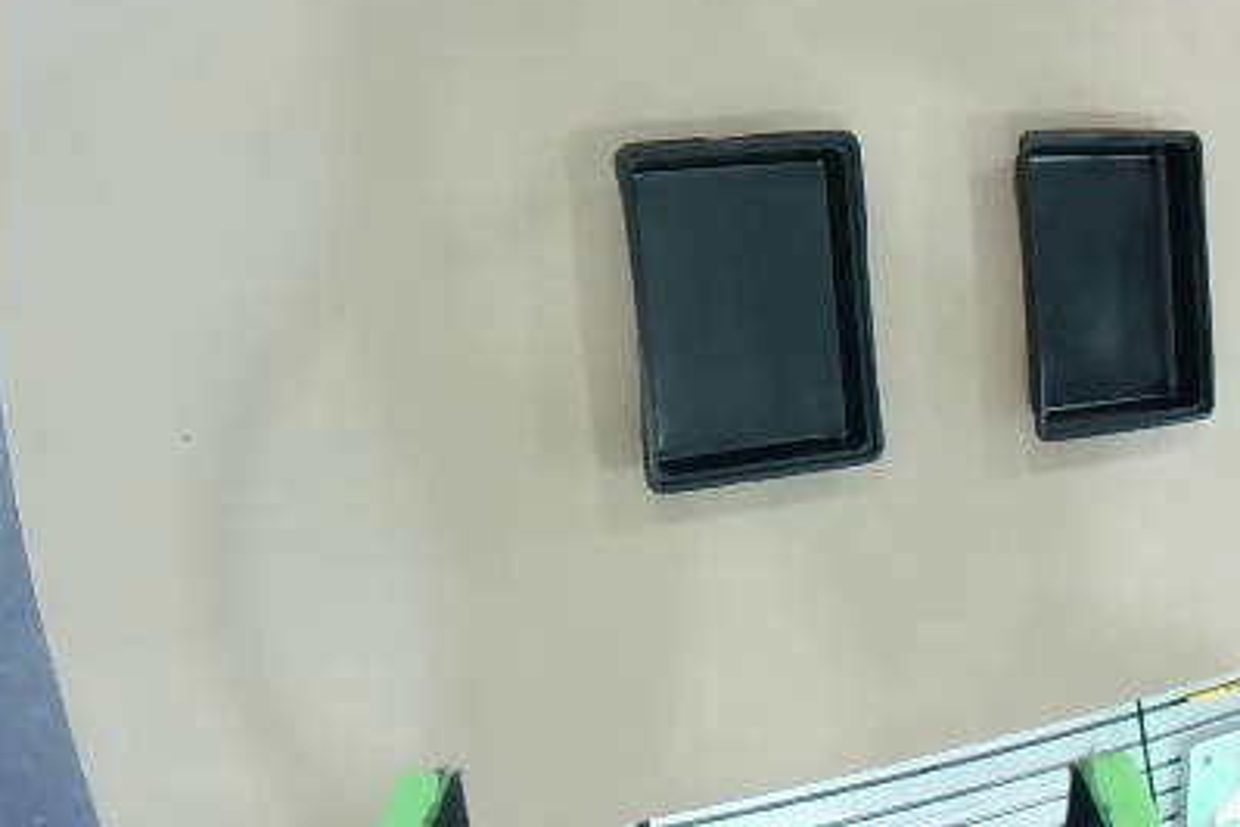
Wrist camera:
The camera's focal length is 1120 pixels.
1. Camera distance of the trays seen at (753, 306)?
Roughly 63.9 centimeters from the viewpoint.
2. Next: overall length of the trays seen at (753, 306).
It comes to about 19.0 centimeters.
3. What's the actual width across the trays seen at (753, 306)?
Best guess: 13.0 centimeters.
